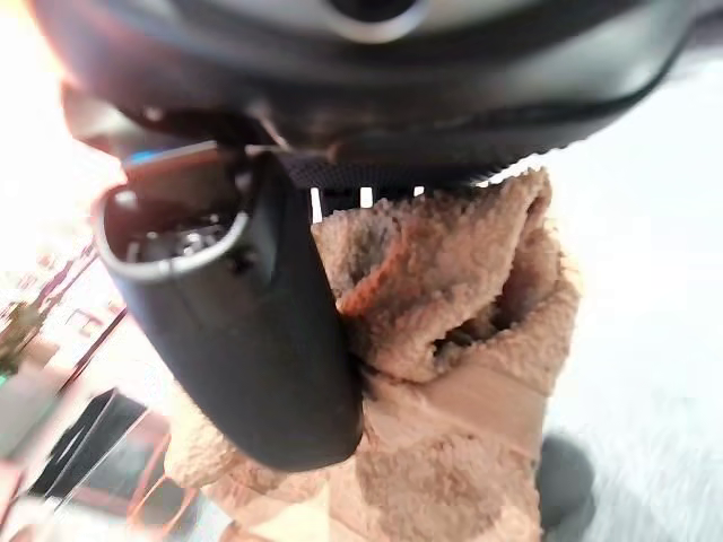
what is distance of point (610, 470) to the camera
33.8 centimetres
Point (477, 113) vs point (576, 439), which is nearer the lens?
Point (477, 113)
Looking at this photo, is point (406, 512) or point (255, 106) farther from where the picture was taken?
Point (406, 512)
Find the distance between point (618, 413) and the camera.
36.4 centimetres
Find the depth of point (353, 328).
7.0 centimetres
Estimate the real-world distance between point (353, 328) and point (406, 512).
6.8 centimetres
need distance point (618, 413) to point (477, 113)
44.1 centimetres
